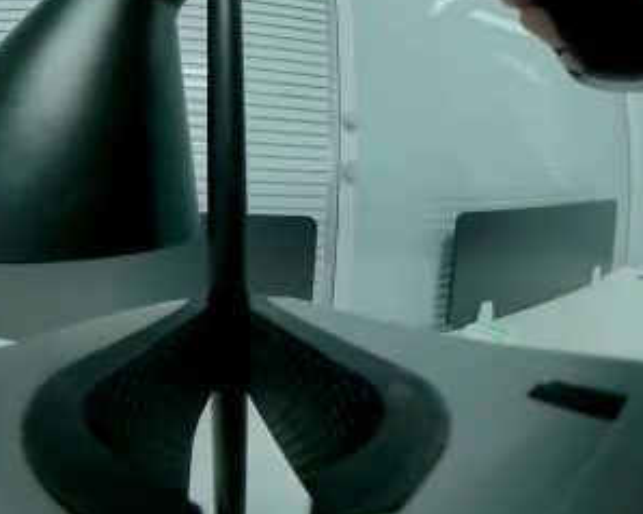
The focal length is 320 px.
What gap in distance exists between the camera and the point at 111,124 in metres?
0.080

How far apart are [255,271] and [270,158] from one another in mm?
190

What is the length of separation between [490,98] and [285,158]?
0.537 m

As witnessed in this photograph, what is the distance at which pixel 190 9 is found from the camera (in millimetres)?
413

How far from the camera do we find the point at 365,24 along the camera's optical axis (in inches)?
21.67

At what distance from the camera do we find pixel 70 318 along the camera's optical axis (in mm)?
427

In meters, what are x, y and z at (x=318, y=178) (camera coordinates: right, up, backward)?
(-0.003, 0.137, -0.580)

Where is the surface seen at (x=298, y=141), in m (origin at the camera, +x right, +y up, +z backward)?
(-0.034, 0.198, -0.550)

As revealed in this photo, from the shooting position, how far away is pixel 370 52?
0.566m

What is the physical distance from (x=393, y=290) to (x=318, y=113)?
38.0 centimetres

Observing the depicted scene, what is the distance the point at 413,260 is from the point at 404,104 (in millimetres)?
312

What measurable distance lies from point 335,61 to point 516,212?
523 millimetres

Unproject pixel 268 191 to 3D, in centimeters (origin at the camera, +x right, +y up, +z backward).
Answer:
(-8.7, 10.9, -54.8)

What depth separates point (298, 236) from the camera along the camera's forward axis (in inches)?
21.35

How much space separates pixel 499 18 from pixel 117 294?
105.7cm

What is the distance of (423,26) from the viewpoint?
1.989 feet

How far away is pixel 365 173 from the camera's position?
61.4 centimetres

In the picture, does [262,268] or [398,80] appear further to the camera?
[398,80]

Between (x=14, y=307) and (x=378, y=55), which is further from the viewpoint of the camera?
(x=378, y=55)

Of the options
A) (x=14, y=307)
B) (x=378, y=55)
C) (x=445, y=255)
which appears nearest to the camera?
(x=14, y=307)

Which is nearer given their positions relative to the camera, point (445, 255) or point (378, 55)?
point (378, 55)

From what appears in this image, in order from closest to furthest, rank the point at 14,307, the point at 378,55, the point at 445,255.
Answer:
the point at 14,307 → the point at 378,55 → the point at 445,255

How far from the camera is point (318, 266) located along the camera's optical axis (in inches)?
24.39
